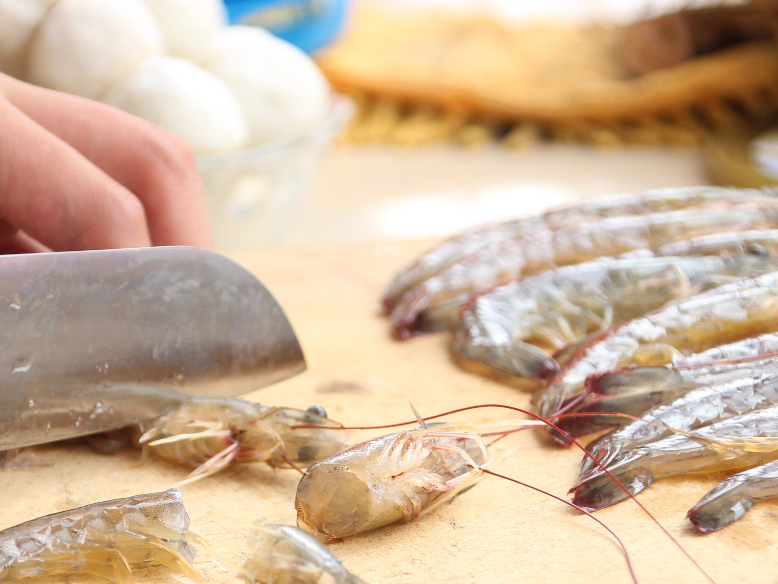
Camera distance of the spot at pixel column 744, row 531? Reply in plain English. Around 35.9 cm.
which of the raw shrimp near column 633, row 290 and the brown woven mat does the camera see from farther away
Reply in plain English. The brown woven mat is more distant.
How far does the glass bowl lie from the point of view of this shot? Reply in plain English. About 53.3 cm.
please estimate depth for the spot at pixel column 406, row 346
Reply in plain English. Estimated at 45.4 cm.
